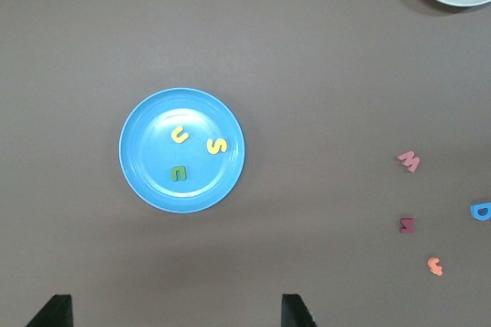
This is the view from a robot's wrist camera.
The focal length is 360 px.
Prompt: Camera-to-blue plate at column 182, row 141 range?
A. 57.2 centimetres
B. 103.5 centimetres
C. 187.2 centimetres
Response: A.

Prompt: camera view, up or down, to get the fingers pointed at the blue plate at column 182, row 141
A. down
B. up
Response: B.

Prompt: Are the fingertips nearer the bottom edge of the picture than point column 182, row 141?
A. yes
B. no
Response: A.

